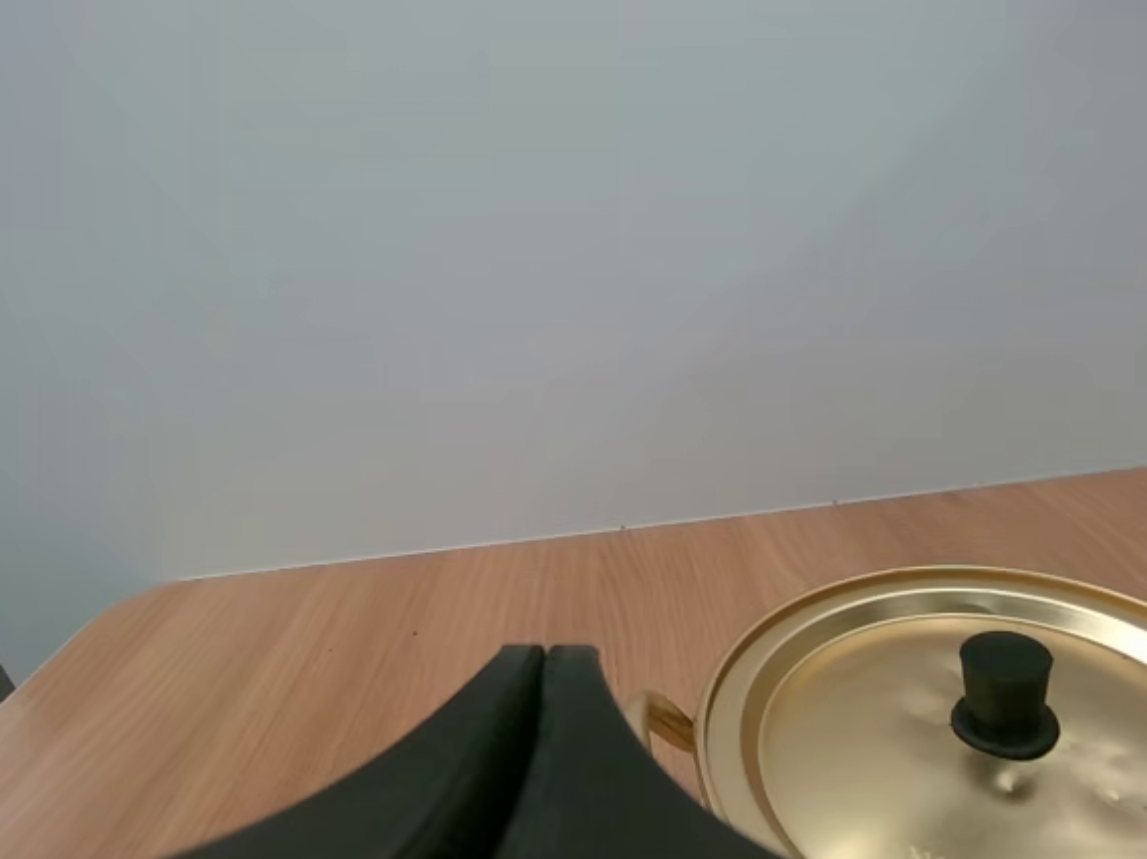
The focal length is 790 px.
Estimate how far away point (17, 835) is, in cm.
32.6
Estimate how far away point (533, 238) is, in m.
0.436
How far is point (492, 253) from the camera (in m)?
0.439
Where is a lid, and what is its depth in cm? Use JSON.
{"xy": [974, 825], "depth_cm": 19.4}
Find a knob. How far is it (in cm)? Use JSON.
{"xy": [1002, 716], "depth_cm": 20.6}
